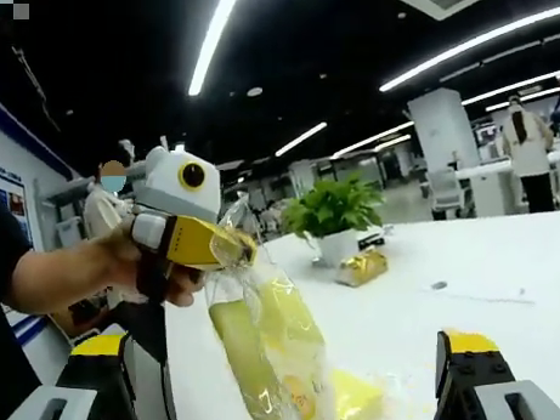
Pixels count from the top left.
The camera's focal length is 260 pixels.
[request] If the robot picked up the rounded yellow silicone block at (231, 319), would it need to carry it left or right to reach the green plant at (337, 206)?
[reply] right
[request] in terms of distance from the camera, is the rounded yellow silicone block at (231, 319) farther or closer than the green plant at (337, 206)?
[reply] closer
[request] Does the green plant at (337, 206) stay within the width that fits between gripper fingers opened to 10 inches?
[reply] yes
[request] In the image, should the green plant at (337, 206) move up or down to reach the rounded yellow silicone block at (231, 319)?
[reply] down
